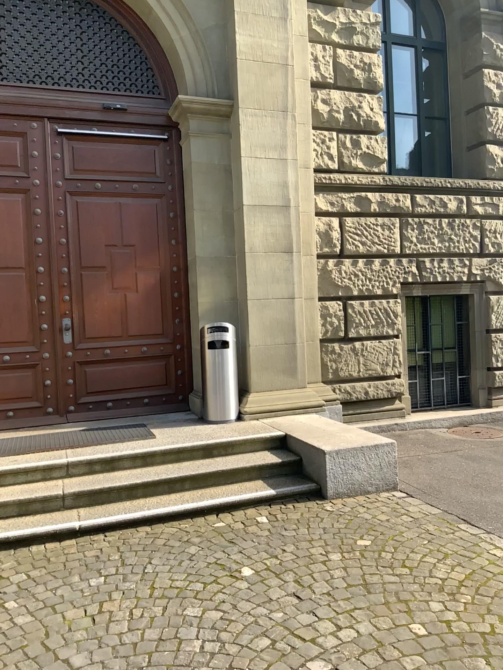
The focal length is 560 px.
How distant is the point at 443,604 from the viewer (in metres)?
2.85

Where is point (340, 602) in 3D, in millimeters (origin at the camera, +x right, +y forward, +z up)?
(471, 2928, -1436)

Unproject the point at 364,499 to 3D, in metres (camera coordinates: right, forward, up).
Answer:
(0.91, 4.49, -1.38)

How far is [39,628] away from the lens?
2812 millimetres

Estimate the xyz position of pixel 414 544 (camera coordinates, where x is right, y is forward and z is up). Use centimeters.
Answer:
(105, 358, -139)

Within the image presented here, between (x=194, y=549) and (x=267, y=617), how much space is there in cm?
93

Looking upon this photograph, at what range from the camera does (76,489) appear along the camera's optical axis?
4418mm

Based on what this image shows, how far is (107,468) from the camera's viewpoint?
15.5ft

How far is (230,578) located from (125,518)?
115 centimetres

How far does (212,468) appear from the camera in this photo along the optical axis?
4.80 m

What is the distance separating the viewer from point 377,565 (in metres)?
3.31

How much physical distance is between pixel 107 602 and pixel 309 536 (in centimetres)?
139

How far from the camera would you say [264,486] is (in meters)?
4.59

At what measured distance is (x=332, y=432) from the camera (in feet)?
16.3

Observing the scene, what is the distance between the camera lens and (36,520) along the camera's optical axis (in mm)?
3996
